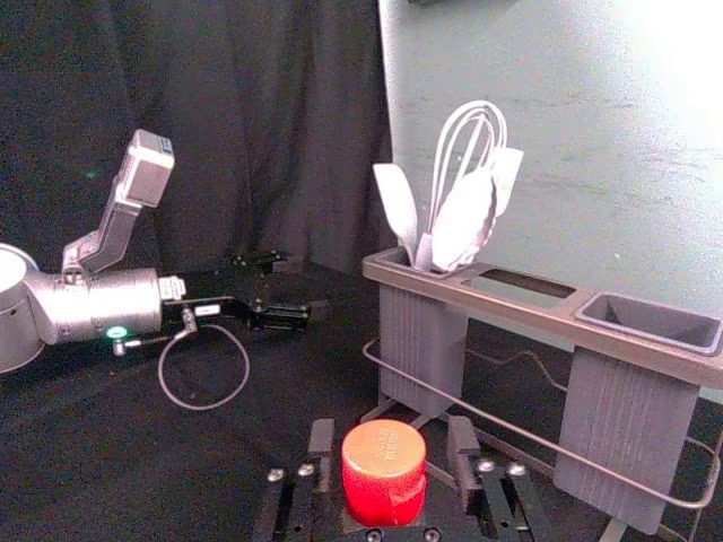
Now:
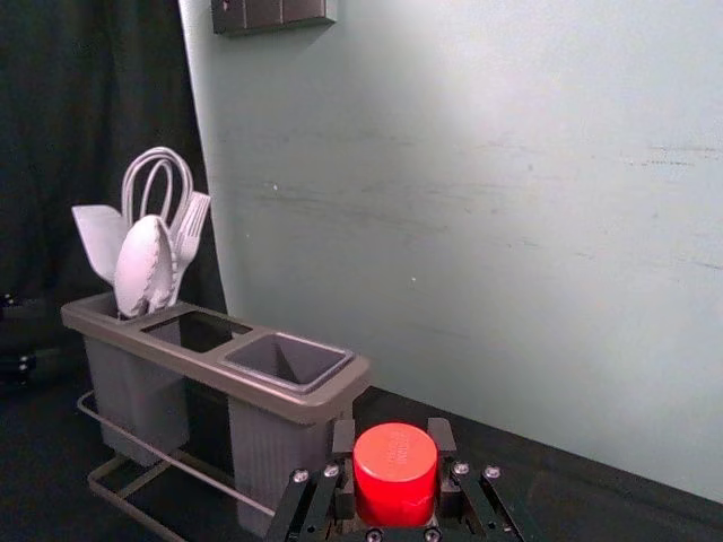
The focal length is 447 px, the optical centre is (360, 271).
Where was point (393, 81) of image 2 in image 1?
[615, 36]
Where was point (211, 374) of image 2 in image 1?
[574, 329]
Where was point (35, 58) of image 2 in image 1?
[254, 41]
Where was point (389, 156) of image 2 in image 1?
[600, 120]
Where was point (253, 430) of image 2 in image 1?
[607, 390]
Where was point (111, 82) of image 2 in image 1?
[309, 60]
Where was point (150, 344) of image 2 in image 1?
[482, 297]
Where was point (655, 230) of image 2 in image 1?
out of view
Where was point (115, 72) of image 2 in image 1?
[314, 50]
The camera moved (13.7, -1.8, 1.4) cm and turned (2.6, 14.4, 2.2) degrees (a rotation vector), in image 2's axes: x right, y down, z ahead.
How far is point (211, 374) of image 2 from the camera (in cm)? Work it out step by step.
In image 1: (574, 329)
Lens distortion: small
Corrected for the turn = (574, 329) rotated by (-2.6, -14.4, -2.2) degrees = (451, 339)
Shift in x = 451 - 211 = 240 px
Pixels from centre = 451 - 360 = 91 px
Depth = (focal length * move right - pixels from centre * move ahead) / shift = (447 * 13.7 - 91 * 1.4) / 240 = (6123.9 - 127.4) / 240 = 5996.5 / 240 = 25.0 cm
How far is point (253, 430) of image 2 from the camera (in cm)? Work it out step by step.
In image 1: (607, 390)
Lens distortion: small
Corrected for the turn = (607, 390) rotated by (-2.6, -14.4, -2.2) degrees = (482, 393)
Shift in x = 482 - 253 = 229 px
Pixels from centre = 482 - 360 = 122 px
Depth = (focal length * move right - pixels from centre * move ahead) / shift = (447 * 13.7 - 122 * 1.4) / 229 = (6123.9 - 170.8) / 229 = 5953.1 / 229 = 26.0 cm
